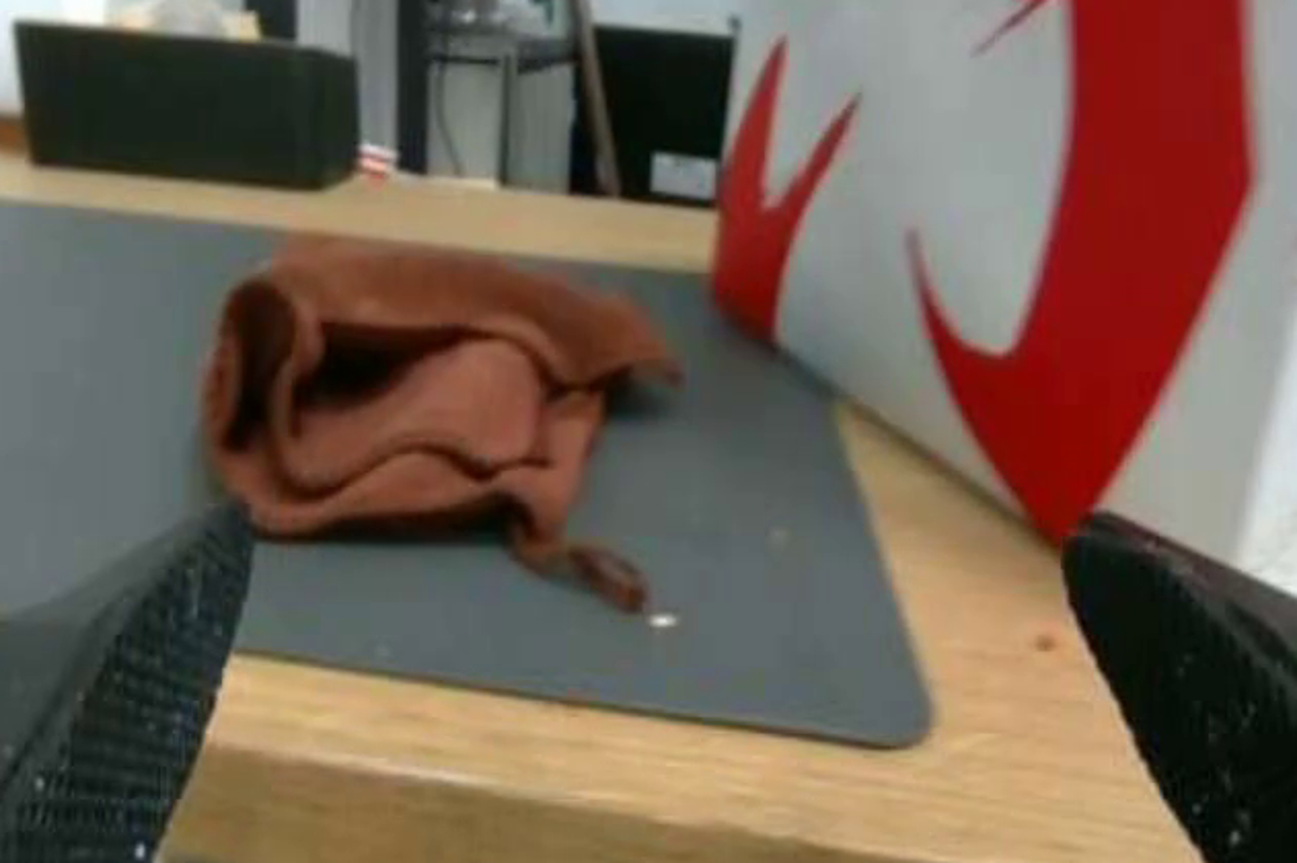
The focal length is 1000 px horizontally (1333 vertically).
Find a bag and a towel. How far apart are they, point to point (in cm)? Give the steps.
Bag: at (1145, 161), depth ≈ 29.0 cm
Towel: at (403, 407), depth ≈ 30.4 cm
Difference across the image ≈ 22.4 cm
Depth difference = 30.4 - 29.0 = 1.4 cm
Straight-line distance = sqrt(difference across the image^2 + depth difference^2) = sqrt(22.4^2 + 1.4^2) = 22.4 cm
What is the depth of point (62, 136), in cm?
75.9
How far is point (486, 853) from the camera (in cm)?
20.6
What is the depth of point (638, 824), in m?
0.202
